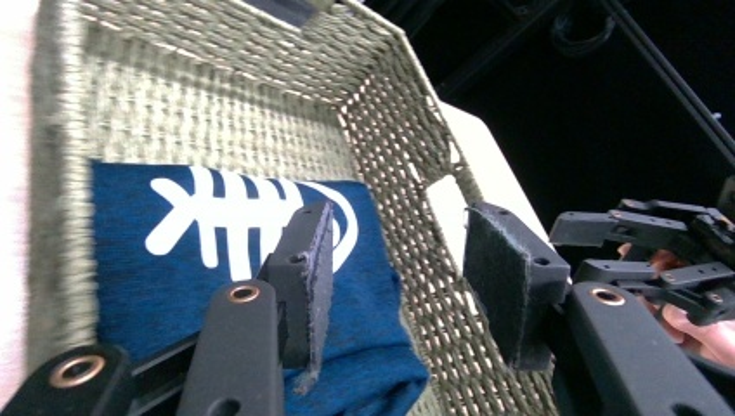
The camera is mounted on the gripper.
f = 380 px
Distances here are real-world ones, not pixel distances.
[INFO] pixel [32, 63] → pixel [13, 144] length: 0.060 meters.
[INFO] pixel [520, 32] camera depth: 1.461 meters.
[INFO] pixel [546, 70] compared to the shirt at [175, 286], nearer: The shirt at [175, 286].
